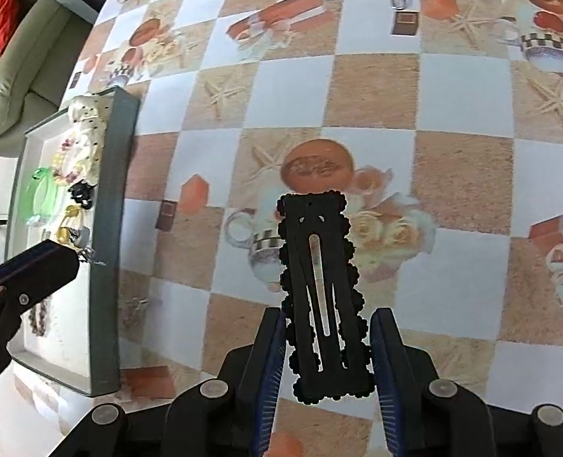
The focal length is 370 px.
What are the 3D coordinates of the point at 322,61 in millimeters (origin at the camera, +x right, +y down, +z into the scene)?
(29, -129, 262)

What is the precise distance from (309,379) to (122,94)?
1.059ft

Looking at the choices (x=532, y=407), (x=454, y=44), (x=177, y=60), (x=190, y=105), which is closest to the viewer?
(x=532, y=407)

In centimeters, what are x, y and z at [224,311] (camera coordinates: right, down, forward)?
(-4.2, 6.0, 26.0)

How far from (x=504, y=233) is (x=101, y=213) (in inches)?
12.32

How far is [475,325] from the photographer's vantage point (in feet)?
0.617

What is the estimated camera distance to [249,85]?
287mm

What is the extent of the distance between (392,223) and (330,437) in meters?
0.146

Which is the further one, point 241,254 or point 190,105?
point 190,105

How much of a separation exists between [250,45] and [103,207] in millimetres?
193

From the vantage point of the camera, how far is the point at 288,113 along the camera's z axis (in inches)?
10.48

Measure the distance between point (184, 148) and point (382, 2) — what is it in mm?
207

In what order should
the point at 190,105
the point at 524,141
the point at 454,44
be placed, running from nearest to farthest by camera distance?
1. the point at 524,141
2. the point at 454,44
3. the point at 190,105

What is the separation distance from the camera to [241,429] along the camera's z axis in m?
0.070

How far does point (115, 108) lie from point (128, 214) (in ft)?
0.335

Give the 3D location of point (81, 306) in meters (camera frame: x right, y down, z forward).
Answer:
(-0.206, 0.078, 0.328)

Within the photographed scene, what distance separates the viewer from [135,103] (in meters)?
0.340

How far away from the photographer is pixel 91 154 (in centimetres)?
28.1

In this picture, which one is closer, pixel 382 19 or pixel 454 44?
pixel 454 44

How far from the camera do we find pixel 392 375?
0.270ft

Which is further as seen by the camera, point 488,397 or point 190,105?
point 190,105

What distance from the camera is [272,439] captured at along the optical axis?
0.228 m

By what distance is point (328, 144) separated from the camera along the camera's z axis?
0.813ft
